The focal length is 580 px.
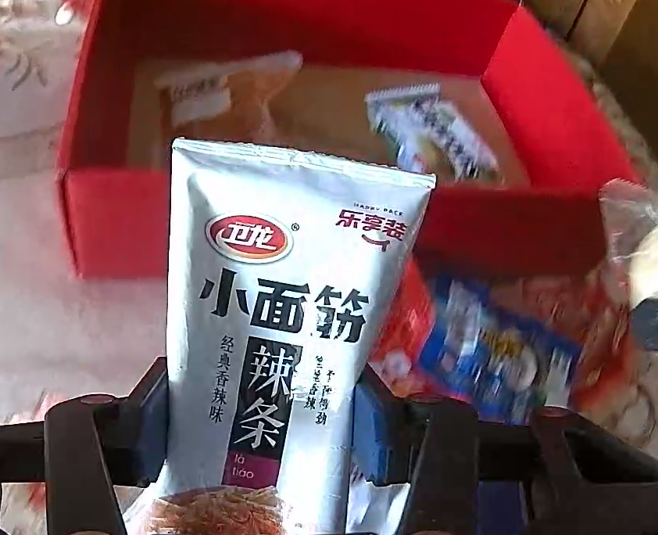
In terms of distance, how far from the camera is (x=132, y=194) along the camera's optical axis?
20.7cm

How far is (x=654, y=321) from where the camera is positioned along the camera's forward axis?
0.18 meters

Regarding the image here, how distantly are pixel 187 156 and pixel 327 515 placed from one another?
0.301ft

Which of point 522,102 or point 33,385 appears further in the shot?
point 522,102

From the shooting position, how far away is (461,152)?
0.33m

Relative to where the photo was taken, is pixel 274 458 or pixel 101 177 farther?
pixel 101 177

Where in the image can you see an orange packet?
[220, 95]

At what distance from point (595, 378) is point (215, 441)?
232 millimetres

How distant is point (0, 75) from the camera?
1.024ft

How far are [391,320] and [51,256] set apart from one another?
158mm

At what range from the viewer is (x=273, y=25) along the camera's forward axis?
349 millimetres

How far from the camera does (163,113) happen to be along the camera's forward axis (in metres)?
0.32

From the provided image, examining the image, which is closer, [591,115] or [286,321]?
[286,321]

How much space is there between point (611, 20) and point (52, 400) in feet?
1.85

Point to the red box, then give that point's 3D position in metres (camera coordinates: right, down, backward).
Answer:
[548, 95], at (0.144, -0.108, -0.347)

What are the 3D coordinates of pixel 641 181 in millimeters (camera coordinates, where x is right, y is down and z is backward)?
(167, -43, -277)

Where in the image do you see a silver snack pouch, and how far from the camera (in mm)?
(283, 306), 135 mm

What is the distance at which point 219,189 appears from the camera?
0.14 m

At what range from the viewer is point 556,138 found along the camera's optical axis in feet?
1.13

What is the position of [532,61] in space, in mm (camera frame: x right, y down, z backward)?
(140, -135, -360)
